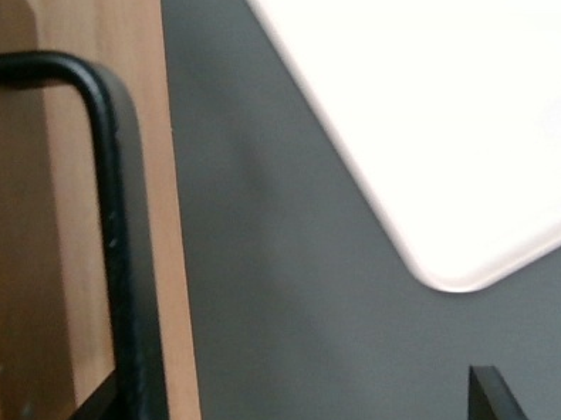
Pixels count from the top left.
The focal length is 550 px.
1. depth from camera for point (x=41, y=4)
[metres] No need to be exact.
0.16
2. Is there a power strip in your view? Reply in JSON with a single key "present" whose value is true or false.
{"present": false}
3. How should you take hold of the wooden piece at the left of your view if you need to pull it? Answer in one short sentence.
Close the gripper around the bar of its handle and pull steadily.
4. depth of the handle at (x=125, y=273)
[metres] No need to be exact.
0.13
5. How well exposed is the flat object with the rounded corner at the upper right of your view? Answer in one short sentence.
It is overexposed, so its surface is washed out with almost no visible detail.
